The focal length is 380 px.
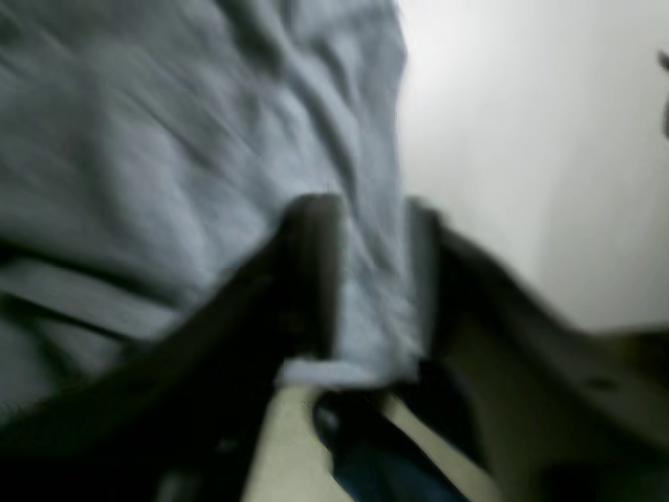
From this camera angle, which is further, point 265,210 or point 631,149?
point 631,149

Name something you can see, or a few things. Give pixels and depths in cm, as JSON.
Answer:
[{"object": "T-shirt", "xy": [136, 126], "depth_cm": 19.3}]

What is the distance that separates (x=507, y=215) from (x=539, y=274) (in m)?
0.07

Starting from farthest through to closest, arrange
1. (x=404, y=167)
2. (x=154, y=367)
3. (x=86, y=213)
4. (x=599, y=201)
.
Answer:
(x=599, y=201) → (x=404, y=167) → (x=86, y=213) → (x=154, y=367)

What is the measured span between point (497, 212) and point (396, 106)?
125 millimetres

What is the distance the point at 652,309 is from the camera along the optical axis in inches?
15.65

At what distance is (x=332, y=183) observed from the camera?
251mm

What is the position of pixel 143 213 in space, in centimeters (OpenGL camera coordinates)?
(-9.3, 1.9, -19.9)

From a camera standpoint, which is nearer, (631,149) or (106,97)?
(106,97)

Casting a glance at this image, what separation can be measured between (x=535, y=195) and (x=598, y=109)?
12.1 cm

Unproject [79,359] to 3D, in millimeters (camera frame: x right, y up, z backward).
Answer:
(-122, -53, -198)

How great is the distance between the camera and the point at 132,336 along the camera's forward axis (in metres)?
0.20

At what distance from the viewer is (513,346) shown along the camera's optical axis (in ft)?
0.21

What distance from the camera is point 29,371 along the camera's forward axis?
193mm

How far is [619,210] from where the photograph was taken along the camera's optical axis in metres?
0.37

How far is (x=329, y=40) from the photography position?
0.791 feet

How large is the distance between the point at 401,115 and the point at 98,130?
179 mm

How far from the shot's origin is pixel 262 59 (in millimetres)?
220
